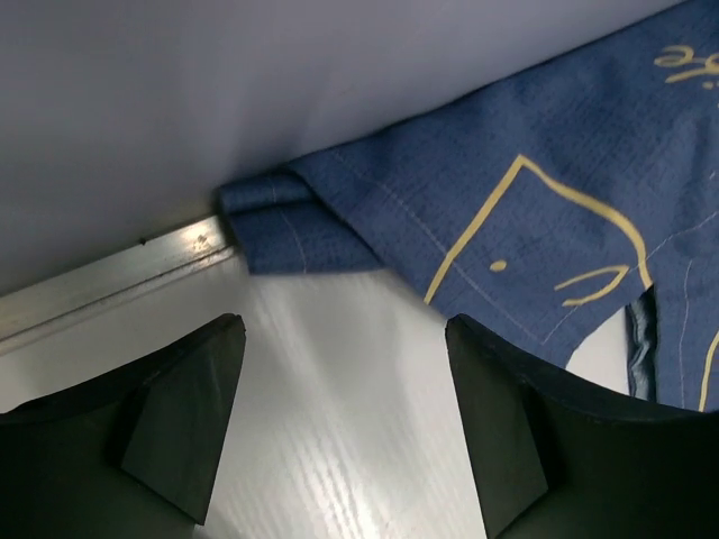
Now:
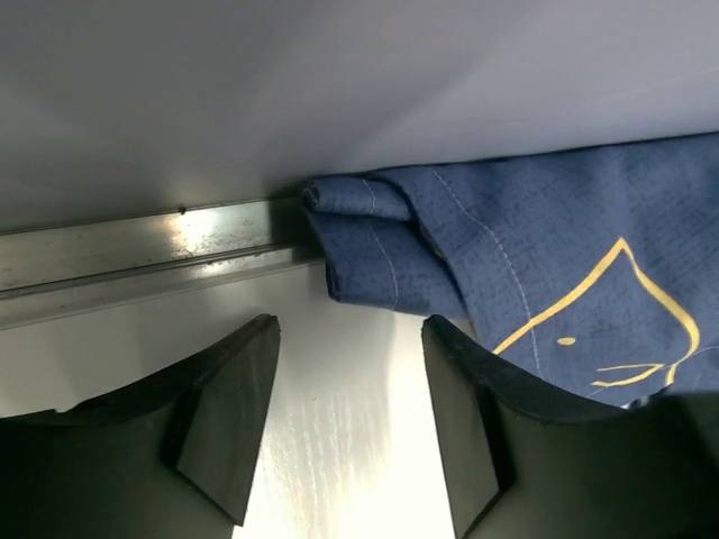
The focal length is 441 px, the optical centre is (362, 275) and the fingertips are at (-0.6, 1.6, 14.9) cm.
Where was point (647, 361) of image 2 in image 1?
[594, 265]
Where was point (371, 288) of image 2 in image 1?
[275, 256]
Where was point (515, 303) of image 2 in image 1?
[422, 242]
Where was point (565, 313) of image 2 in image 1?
[478, 239]
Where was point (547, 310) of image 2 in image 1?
[459, 240]
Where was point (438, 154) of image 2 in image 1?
[332, 136]
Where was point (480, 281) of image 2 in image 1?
[381, 230]
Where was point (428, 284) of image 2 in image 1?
[333, 242]
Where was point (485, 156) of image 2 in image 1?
[383, 125]
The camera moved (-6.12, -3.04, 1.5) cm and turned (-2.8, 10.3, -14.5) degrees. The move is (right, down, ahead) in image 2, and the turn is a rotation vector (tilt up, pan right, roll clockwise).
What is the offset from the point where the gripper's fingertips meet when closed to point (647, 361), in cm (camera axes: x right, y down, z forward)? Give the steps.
Match in image 1: (594, 265)
Lens distortion: small
With the camera's turn undone = (594, 265) rotated by (2.8, -10.3, 14.5) degrees = (499, 290)
Disparity in x = 499 - 647 = -148 px
Pixels from centre = 499 - 362 = 137 px
Depth = (focal length · move right - pixels from centre · move ahead) / disparity = (441 · (-6.12) - 137 · 1.5) / (-148) = (-2698.92 - 205.5) / (-148) = -2904.42 / (-148) = 19.6 cm
Right of the camera ≈ 12.8 cm
Down from the camera ≈ 3.9 cm
From the fingertips = (right, down, depth) - fingertips = (12.8, 3.9, 19.6) - (-0.6, 1.6, 14.9) = (13.4, 2.3, 4.7) cm
Would closing now pinch that exact spot? no
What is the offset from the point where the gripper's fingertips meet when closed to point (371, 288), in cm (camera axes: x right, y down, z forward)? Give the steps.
Match in image 1: (275, 256)
Lens distortion: small
With the camera's turn undone = (275, 256) rotated by (2.8, -10.3, 14.5) degrees = (200, 200)
Disparity in x = 200 - 371 = -171 px
Pixels from centre = 200 - 362 = -162 px
Depth = (focal length · move right - pixels from centre · move ahead) / disparity = (441 · (-6.12) - (-162) · 1.5) / (-171) = (-2698.92 - (-243)) / (-171) = -2455.92 / (-171) = 14.4 cm
Right of the camera = (x - centre x) · depth / focal length = (371 - 362) · 14.4 / 441 = 0.3 cm
Down from the camera = (y - centre y) · depth / focal length = (288 - 275) · 14.4 / 441 = 0.4 cm
From the fingertips = (right, down, depth) - fingertips = (0.3, 0.4, 14.4) - (-0.6, 1.6, 14.9) = (0.9, -1.2, -0.5) cm
Would closing now pinch that exact spot? maybe
